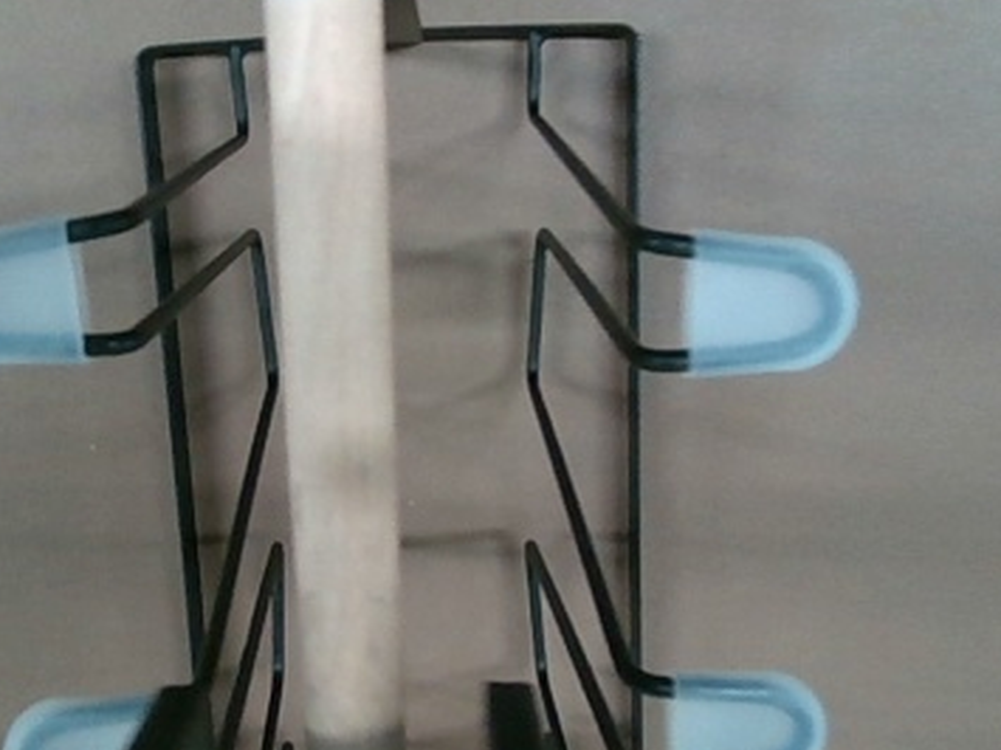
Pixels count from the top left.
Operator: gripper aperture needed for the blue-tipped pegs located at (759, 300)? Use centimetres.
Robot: ~2.5 centimetres
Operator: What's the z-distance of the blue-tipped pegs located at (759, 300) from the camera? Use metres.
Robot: ~0.154 metres
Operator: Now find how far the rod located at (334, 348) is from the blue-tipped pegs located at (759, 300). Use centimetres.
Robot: ~6.4 centimetres
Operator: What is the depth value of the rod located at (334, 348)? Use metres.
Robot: ~0.130 metres
